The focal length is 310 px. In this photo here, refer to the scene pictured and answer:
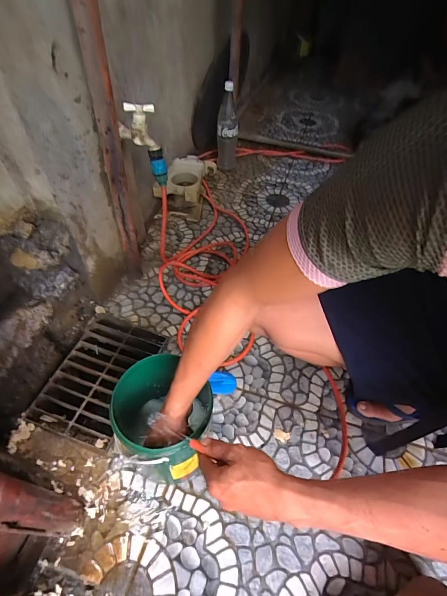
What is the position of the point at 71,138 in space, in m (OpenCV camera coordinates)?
(-0.306, -0.321, 0.627)

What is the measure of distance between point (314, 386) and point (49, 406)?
61.2cm

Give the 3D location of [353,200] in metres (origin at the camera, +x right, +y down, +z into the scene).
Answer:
(0.093, -0.070, 0.223)

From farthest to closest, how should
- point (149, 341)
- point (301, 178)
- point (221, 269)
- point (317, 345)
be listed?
point (301, 178)
point (221, 269)
point (149, 341)
point (317, 345)

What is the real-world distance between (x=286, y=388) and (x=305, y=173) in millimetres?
1023

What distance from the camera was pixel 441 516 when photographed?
285mm

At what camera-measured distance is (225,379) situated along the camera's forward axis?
72.2 centimetres

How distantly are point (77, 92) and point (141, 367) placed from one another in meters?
0.553

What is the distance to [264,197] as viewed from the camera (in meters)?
1.255

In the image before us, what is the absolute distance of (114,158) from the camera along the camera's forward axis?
2.205 ft

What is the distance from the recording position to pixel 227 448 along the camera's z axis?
0.395 m

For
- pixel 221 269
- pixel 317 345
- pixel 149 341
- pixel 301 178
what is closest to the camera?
pixel 317 345

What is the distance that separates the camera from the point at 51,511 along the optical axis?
1.477ft

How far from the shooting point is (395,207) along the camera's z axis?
0.198m

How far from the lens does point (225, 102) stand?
1143 millimetres

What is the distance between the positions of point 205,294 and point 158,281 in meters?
0.147

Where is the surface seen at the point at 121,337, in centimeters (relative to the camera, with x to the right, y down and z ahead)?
(-26.7, 10.4, 81.9)

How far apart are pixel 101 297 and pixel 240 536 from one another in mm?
665

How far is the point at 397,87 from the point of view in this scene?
1243 mm

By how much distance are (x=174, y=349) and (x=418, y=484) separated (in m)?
0.582

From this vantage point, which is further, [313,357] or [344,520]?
[313,357]

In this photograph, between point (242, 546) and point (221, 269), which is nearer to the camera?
point (242, 546)

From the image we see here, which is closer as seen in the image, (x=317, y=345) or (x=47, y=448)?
(x=317, y=345)
